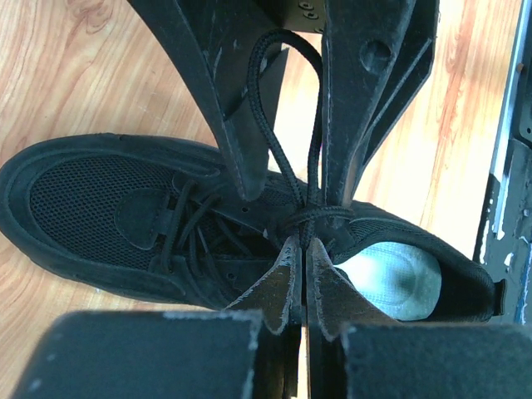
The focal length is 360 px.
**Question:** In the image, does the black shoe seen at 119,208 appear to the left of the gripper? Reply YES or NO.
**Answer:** YES.

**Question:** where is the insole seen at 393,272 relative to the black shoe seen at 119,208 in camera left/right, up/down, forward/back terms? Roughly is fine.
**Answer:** 6 in to the right / 2 in down / 3 in forward.

